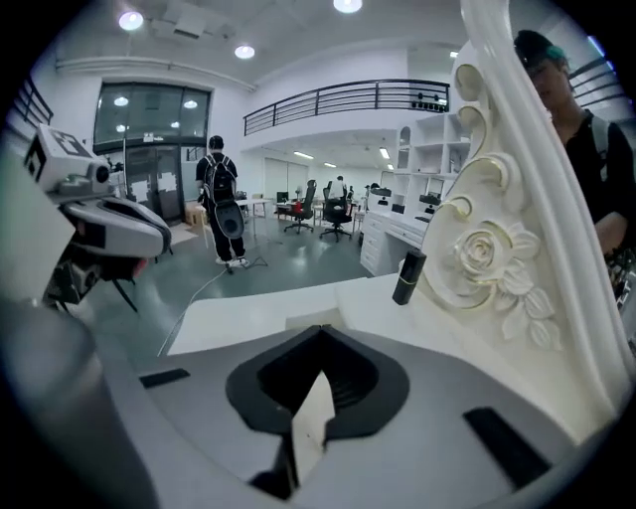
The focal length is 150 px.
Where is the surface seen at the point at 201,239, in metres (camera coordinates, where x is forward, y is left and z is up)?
(2.731, 2.588, 0.296)

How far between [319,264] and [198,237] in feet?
9.538

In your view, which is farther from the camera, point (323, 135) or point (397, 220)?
point (323, 135)

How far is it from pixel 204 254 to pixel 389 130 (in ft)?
13.780

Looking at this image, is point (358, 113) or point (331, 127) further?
point (331, 127)

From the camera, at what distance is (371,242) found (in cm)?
177.8

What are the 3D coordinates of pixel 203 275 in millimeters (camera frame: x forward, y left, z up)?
(1634, 1520, -296)

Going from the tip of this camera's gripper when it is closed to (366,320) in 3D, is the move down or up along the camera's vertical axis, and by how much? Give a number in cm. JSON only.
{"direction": "down", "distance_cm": 2.6}

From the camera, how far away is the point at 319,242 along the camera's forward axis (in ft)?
9.288

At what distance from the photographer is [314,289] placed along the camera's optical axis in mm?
354

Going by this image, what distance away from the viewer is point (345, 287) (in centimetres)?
22.1

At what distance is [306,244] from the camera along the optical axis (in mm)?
2720

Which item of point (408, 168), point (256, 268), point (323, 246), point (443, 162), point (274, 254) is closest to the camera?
point (443, 162)

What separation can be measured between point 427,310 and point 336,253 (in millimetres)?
2241

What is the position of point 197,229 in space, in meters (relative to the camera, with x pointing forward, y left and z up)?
(3.327, 3.315, 0.633)

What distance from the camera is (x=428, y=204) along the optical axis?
1.938m

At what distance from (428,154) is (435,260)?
185.9 centimetres

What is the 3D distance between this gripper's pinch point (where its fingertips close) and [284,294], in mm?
244

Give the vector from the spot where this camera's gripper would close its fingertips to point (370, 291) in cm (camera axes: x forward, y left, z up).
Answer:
(10.6, -7.8, -0.4)

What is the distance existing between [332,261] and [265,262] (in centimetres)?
94.1

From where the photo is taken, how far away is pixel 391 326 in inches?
6.07

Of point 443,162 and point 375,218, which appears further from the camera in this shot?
point 375,218

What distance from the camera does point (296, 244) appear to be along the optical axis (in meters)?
2.704

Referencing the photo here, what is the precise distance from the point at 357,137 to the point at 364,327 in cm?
412.8

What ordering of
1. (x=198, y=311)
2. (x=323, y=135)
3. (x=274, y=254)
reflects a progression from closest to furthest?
1. (x=198, y=311)
2. (x=274, y=254)
3. (x=323, y=135)

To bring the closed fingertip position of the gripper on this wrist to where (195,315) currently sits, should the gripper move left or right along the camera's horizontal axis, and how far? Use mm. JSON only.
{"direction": "left", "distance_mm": 255}

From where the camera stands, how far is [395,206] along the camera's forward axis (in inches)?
71.68
